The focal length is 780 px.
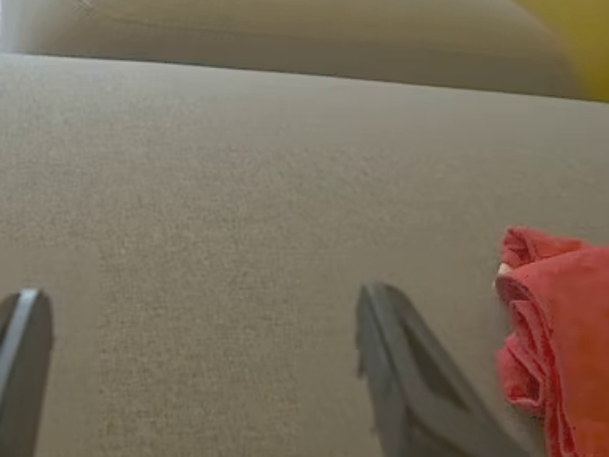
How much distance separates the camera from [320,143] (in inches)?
16.25

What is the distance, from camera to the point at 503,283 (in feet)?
1.015

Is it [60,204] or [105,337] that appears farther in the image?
[60,204]

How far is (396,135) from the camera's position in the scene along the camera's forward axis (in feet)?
1.460

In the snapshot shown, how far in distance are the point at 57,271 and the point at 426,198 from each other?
7.28 inches

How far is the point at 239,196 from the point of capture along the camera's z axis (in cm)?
34.8

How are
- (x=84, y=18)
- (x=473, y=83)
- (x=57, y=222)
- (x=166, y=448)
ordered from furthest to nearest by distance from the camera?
(x=473, y=83), (x=84, y=18), (x=57, y=222), (x=166, y=448)

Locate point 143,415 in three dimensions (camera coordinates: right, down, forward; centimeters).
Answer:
(-5.0, 5.8, 23.5)

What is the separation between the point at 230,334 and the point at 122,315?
3.9cm

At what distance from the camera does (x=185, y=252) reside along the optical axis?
0.304 metres

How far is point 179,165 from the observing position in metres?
0.360

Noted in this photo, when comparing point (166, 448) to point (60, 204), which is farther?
point (60, 204)

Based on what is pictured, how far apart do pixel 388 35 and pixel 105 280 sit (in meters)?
0.545

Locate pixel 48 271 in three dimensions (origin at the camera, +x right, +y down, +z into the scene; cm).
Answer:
(-9.4, 1.6, 27.6)

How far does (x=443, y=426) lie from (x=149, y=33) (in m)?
0.639

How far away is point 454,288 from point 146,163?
0.486ft

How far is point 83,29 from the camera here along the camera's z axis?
0.666m

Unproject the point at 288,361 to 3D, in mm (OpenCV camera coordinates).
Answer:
(-6, 46, 269)

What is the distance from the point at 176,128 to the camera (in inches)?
15.47

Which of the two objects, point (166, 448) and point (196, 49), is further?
point (196, 49)

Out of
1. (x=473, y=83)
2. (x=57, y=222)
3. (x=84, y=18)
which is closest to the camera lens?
(x=57, y=222)

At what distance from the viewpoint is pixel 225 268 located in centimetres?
30.2

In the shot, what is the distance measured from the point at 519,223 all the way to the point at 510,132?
0.119 m
